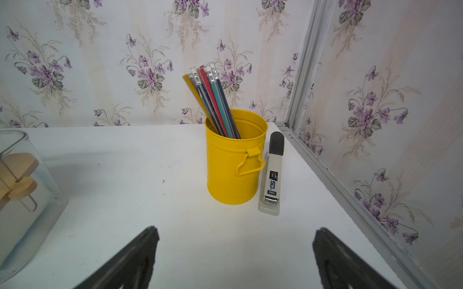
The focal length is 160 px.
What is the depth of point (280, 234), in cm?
23.0
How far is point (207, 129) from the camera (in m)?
0.219
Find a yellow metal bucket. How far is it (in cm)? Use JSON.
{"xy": [235, 160], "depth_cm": 22.2}
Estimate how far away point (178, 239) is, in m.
0.215
